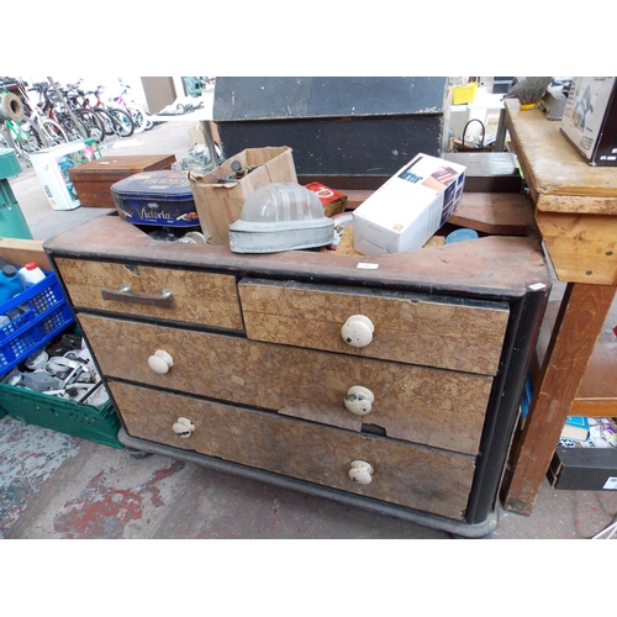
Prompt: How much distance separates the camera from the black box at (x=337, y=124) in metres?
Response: approximately 1.5 metres

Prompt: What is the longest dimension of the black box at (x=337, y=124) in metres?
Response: approximately 0.7 metres

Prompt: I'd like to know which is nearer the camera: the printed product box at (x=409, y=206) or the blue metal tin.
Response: the printed product box

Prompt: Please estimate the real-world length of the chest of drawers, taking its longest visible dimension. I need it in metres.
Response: approximately 1.1 metres

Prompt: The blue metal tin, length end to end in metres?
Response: approximately 0.2 metres

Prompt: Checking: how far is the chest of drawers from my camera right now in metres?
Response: approximately 1.3 metres

